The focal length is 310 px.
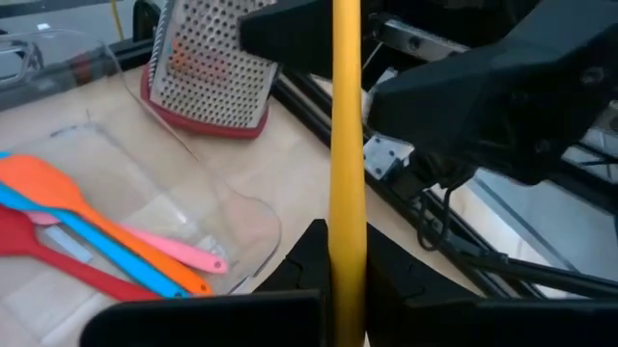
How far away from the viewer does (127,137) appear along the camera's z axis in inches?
13.35

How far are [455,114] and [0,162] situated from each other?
13.41 inches

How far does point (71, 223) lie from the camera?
0.26 meters

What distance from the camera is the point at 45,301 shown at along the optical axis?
24.1 centimetres

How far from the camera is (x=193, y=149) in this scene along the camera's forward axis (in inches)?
14.41

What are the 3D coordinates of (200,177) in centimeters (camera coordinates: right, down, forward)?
(-12.5, 0.1, 35.2)

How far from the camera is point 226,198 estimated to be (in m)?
0.35

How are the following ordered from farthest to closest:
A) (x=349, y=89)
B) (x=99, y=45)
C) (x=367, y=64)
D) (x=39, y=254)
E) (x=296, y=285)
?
(x=99, y=45) → (x=39, y=254) → (x=367, y=64) → (x=349, y=89) → (x=296, y=285)

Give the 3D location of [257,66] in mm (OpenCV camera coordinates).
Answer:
(-58, -117, 331)

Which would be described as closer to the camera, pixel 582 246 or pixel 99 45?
pixel 99 45

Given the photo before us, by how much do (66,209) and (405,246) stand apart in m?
0.39

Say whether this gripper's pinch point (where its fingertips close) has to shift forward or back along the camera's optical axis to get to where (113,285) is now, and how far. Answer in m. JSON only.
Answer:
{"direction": "forward", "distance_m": 0.150}

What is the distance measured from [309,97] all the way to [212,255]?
0.28 m

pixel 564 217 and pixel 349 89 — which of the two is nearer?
pixel 349 89

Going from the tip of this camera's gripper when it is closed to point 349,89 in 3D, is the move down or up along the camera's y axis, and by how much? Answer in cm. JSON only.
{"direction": "up", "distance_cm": 4.2}

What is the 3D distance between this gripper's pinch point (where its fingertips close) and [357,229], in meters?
0.03

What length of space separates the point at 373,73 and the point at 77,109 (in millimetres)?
326

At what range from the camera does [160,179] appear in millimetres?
331

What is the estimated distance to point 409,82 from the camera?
7.2 centimetres

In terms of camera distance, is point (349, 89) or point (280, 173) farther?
point (280, 173)

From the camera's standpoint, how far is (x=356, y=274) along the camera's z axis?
2.95 inches

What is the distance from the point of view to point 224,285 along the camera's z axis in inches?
11.99

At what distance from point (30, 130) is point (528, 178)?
397mm

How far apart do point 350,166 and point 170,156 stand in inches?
12.58

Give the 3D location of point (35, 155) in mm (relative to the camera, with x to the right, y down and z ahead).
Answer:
(-257, -20, 287)

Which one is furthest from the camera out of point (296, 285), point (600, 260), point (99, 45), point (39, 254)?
point (600, 260)

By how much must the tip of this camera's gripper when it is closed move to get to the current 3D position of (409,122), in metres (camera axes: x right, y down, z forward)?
(0.014, -0.032, -0.034)
